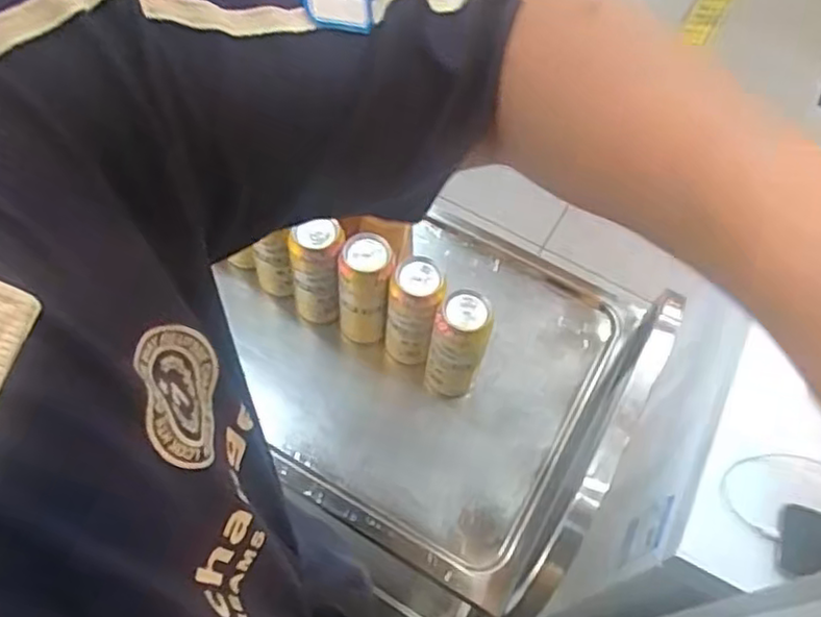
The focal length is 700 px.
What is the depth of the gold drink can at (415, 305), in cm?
86.8
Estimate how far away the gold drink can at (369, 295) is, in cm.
87.6
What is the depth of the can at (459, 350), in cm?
84.5
